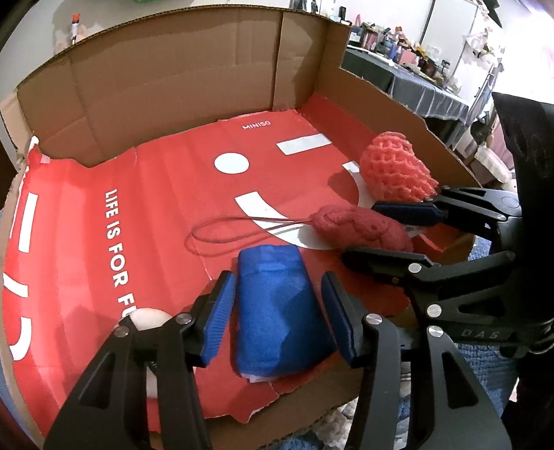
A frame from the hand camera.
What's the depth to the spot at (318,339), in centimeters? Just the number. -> 10.6
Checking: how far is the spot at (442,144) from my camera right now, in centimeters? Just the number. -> 14.4
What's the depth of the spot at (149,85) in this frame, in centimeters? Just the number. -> 14.9
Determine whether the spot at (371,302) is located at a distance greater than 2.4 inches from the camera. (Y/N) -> Y
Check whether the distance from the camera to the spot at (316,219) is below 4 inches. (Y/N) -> N
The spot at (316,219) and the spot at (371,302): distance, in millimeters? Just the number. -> 69
